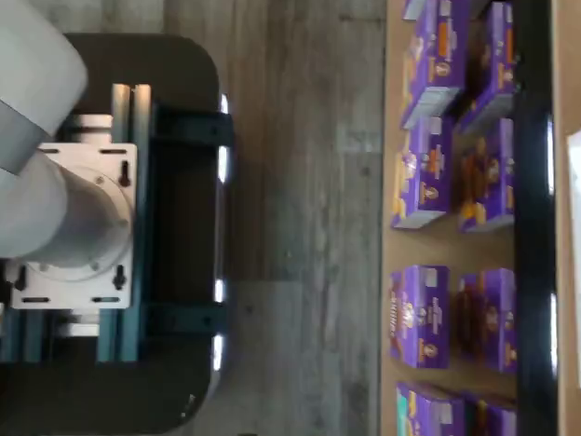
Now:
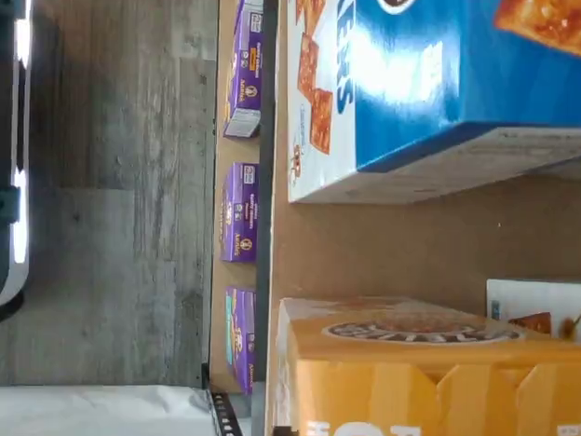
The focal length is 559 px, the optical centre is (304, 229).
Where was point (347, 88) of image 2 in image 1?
out of view
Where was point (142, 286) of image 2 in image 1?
[310, 378]
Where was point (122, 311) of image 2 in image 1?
[291, 403]
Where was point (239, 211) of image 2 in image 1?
[423, 316]
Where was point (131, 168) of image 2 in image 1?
[299, 260]
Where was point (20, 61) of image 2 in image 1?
[222, 181]
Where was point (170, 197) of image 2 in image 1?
[336, 288]
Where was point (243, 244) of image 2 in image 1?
[427, 350]
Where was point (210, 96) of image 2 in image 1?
[373, 187]
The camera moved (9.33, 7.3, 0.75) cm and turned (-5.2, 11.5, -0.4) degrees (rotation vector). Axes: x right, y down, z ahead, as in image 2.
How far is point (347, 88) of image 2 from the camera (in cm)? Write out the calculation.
In image 1: out of view, so can't triangulate
Depth ≈ 21.1 cm
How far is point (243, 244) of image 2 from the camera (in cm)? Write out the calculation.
In image 1: (427, 350)
Lens distortion: small
Without the rotation = (427, 350) rotated by (5.2, -11.5, 0.4) degrees = (311, 296)
Disparity in x = 311 - 243 = 68 px
Pixels from centre = 311 - 304 = 7 px
Depth = (focal length · move right - pixels from centre · move ahead) / disparity = (559 · 9.33 - 7 · 0.75) / 68 = (5215.47 - 5.25) / 68 = 5210.22 / 68 = 76.6 cm
